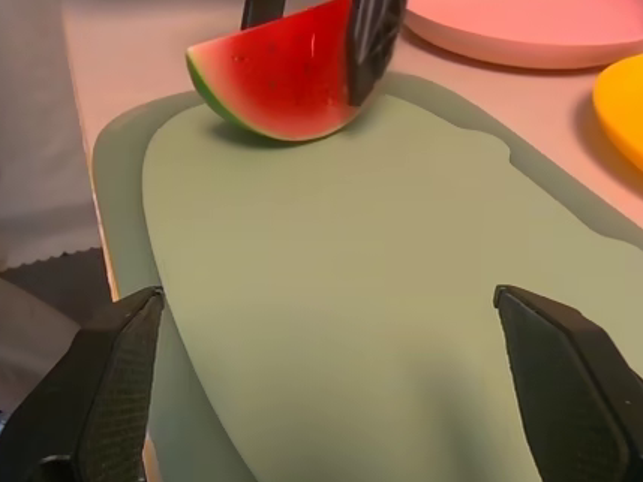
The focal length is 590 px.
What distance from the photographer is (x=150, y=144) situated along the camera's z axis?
306 millimetres

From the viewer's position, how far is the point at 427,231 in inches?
10.41

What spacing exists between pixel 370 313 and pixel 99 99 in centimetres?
22.3

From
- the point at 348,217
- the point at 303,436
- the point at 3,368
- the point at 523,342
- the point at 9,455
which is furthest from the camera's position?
the point at 3,368

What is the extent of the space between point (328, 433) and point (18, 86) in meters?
1.105

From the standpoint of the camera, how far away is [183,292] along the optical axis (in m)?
0.233

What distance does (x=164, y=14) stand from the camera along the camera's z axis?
45.0 centimetres

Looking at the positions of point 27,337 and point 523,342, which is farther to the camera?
point 27,337

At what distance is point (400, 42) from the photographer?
16.62 inches

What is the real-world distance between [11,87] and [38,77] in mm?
52

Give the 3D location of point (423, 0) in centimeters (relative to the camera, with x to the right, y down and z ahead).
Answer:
(7.6, -18.1, 45.9)

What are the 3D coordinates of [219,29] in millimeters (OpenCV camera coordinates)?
(-75, -155, 434)

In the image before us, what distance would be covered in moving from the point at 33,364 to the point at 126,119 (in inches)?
8.78

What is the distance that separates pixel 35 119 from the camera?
1121mm

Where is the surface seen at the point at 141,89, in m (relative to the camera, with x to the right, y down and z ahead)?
(-0.110, -0.093, 0.358)

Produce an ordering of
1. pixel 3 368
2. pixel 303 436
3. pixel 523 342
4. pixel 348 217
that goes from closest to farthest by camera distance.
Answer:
pixel 523 342
pixel 303 436
pixel 348 217
pixel 3 368

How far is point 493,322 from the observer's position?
227 mm

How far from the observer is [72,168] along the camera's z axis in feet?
4.010

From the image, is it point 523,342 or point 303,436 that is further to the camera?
point 303,436

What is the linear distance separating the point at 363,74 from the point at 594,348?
0.226 m

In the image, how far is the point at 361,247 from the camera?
25.5 centimetres

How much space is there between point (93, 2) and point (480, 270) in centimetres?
38.6
